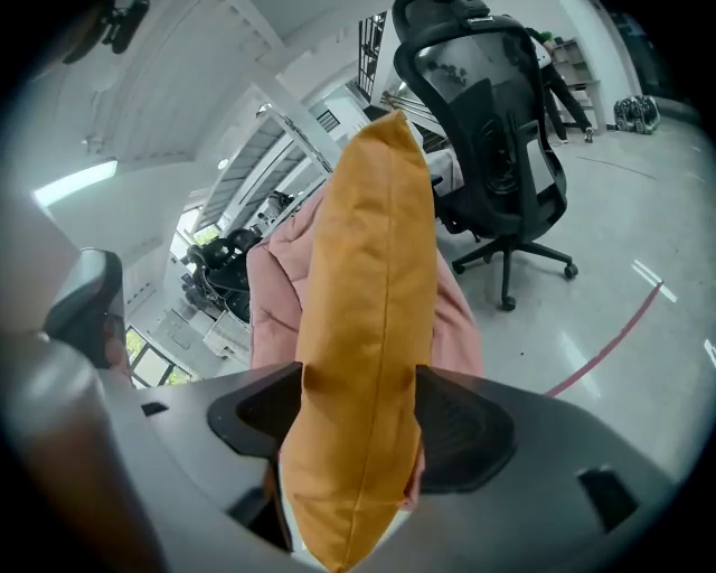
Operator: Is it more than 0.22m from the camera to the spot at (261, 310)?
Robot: Yes
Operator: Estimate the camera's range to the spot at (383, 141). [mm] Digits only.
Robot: 121
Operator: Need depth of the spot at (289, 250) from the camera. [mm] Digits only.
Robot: 556
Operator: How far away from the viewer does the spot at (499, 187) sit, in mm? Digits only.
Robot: 421
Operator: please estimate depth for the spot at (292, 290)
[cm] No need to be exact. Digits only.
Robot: 61
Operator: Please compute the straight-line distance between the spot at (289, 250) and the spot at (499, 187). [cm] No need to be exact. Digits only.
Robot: 74
